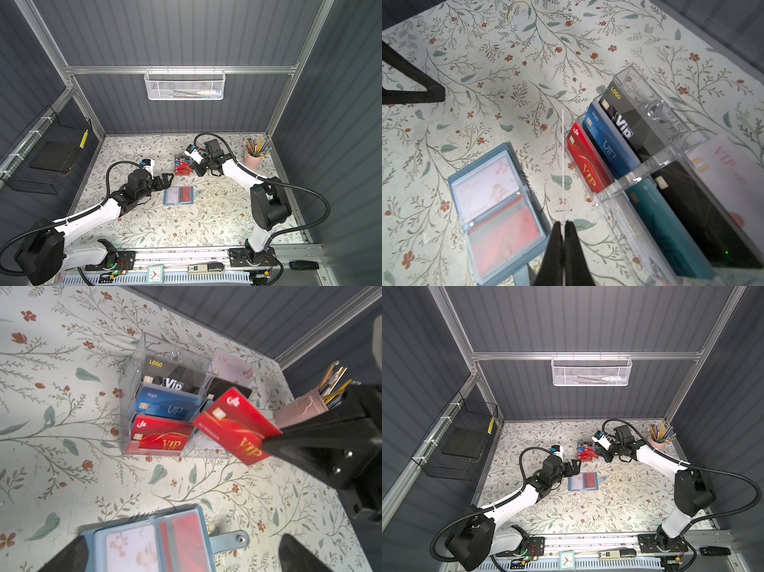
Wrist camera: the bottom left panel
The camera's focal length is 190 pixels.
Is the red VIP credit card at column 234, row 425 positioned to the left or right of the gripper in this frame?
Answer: right
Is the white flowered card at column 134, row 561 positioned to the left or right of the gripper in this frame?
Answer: left
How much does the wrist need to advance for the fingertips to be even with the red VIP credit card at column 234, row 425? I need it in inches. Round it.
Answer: 4
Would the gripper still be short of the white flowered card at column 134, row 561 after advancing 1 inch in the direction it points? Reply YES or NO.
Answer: YES
